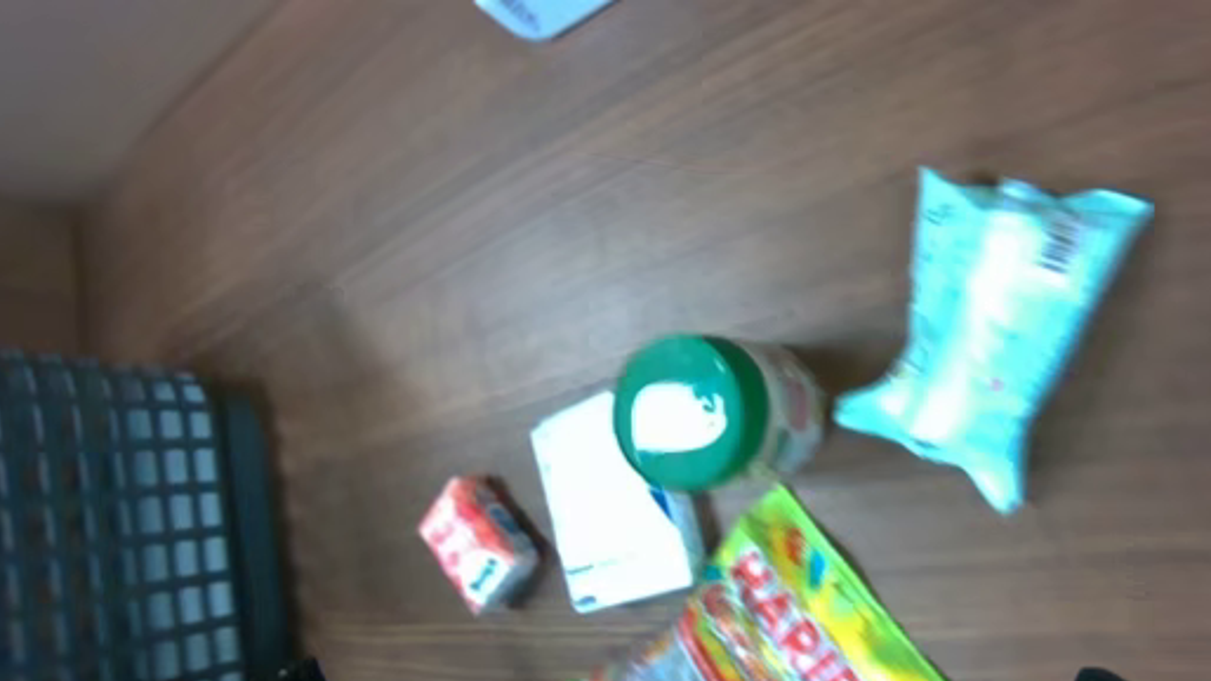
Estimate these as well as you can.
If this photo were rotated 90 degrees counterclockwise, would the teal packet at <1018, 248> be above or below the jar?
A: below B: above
B
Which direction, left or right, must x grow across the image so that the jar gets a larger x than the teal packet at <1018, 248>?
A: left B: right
A
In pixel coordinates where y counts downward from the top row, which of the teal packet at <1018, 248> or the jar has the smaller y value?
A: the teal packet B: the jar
A
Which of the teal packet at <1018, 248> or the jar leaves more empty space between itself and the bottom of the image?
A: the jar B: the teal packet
B
